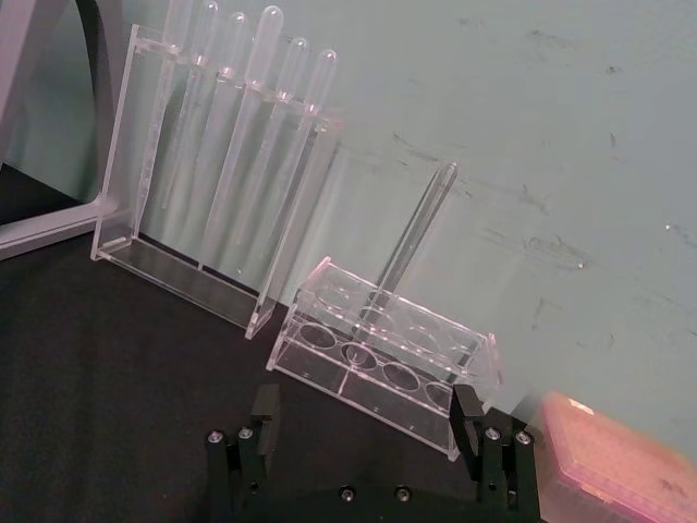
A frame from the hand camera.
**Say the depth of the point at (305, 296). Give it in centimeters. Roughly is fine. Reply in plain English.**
The depth of the point at (305, 296) is 32 cm.

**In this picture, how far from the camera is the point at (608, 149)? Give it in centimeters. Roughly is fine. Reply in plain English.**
The estimated depth of the point at (608, 149) from the camera is 31 cm.

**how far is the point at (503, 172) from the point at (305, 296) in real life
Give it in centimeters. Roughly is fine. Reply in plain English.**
The Euclidean distance from the point at (305, 296) to the point at (503, 172) measures 18 cm.

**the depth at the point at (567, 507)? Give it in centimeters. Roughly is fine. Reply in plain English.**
Relative to the camera, the point at (567, 507) sits at a depth of 28 cm.

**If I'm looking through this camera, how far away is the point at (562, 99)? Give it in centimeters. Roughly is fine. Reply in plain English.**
The distance between the lens and the point at (562, 99) is 30 cm.

